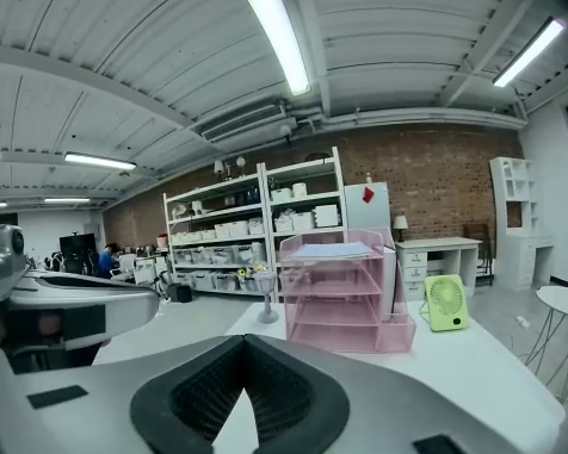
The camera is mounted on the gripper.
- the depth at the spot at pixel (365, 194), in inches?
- Approximately 85.4 inches.
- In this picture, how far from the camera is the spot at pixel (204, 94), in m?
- Its depth is about 1.913 meters.
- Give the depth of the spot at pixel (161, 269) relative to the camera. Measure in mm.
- I'd say 3133 millimeters.
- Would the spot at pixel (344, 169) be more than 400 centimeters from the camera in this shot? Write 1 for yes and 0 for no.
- 0
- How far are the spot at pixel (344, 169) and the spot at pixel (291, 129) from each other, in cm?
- ~100.4 centimeters
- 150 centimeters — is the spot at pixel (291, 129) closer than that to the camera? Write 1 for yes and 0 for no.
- 0
